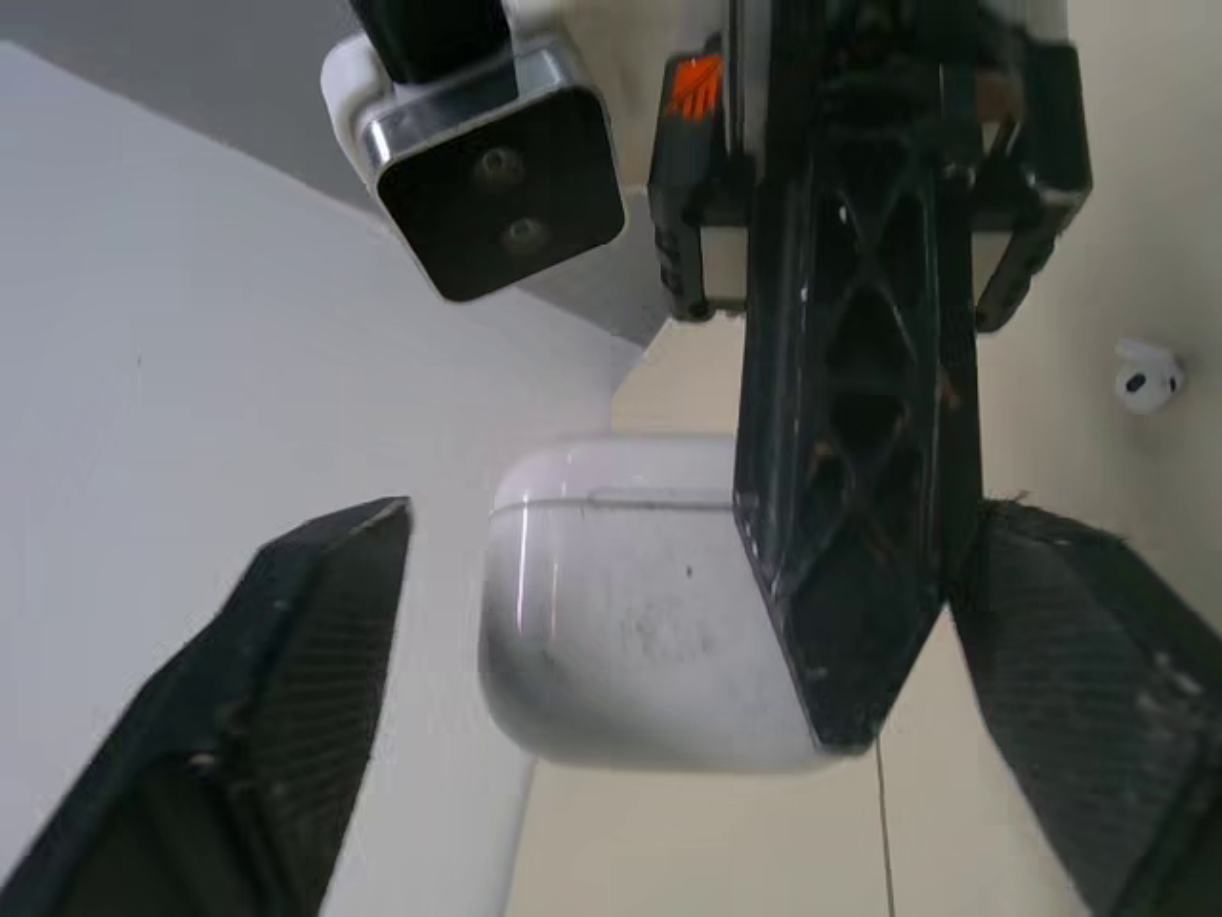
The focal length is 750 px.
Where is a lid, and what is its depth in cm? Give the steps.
Location: (611, 472)
Edge pixels: (506, 474), (731, 472)
Size in the image = sqrt((731 - 506)^2 + (474 - 472)^2) = 225 px
Real size: about 2.8 cm
Distance from the camera = focal length * real size / size in the image = 750 * 2.8 / 225 = 9.3 cm
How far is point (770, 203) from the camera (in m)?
0.095
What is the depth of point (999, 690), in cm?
8.1
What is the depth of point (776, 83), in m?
0.092
